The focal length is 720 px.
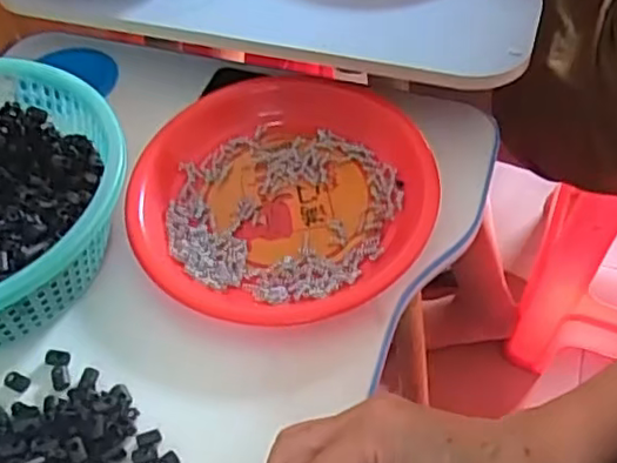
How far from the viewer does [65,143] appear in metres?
0.562

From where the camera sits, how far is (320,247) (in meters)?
0.529

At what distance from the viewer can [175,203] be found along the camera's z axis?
22.24 inches

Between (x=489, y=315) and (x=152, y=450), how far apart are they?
84.4 centimetres

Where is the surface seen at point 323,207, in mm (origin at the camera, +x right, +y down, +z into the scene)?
(12, -19, 551)

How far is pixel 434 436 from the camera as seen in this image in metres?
0.301

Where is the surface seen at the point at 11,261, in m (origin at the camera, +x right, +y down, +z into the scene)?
(-0.186, 0.019, 0.453)

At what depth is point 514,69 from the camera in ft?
1.819

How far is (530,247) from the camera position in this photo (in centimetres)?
149.1

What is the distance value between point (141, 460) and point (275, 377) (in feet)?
0.319

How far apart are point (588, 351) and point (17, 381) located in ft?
2.866

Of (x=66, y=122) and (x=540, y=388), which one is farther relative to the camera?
(x=540, y=388)

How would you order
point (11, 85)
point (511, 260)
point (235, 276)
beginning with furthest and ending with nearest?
point (511, 260) → point (11, 85) → point (235, 276)

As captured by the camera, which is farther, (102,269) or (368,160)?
(368,160)

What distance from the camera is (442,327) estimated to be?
1.175 meters

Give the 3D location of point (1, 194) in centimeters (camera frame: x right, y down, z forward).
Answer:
(-23.5, -2.8, 55.4)

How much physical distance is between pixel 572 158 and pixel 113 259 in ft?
1.718

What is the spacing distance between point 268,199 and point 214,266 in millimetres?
73

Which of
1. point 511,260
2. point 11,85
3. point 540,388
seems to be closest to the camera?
point 11,85

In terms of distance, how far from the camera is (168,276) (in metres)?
0.510

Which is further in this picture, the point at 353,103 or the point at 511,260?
the point at 511,260

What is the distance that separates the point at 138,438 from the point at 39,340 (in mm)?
106

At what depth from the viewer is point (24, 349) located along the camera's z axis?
49.1 centimetres
